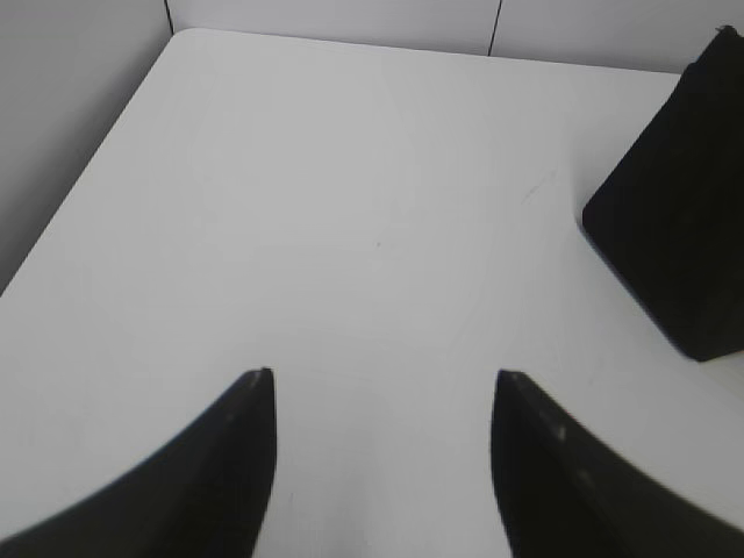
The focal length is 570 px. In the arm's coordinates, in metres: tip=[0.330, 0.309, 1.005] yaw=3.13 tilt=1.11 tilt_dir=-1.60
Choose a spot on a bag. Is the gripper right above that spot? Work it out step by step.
Bag: at (680, 221)
Spot straight below the gripper: below the image
Offset right in the image: about 0.212 m
Offset up in the image: about 0.230 m
Image right, in the arm's axes = (cos(yaw), sin(yaw)) = (cos(3.13), sin(3.13)) = (-1.000, 0.012)
Image up, in the arm's axes = (-sin(yaw), cos(yaw)) = (-0.012, -1.000)
Move = offset right * image right + offset up * image up = 0.212 * (-1.000, 0.012) + 0.230 * (-0.012, -1.000) = (-0.215, -0.227) m
New position = tip + move = (0.330, 0.309) + (-0.215, -0.227) = (0.115, 0.082) m
Length of the move = sqrt((-0.215)^2 + (-0.227)^2) = 0.313 m
Lined up (within 0.02 m)? 0.313 >= 0.02, so no
